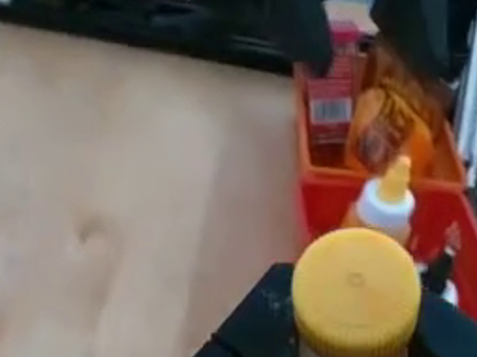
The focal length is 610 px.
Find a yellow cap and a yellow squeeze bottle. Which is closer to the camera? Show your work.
Yellow cap: pixel (355, 286), depth ~ 8.4 cm
Yellow squeeze bottle: pixel (384, 205), depth ~ 31.1 cm
Depths: 8.4 < 31.1
Closer to the camera: yellow cap
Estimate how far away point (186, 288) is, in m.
0.371
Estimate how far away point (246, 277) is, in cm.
38.7
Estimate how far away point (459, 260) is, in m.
0.383
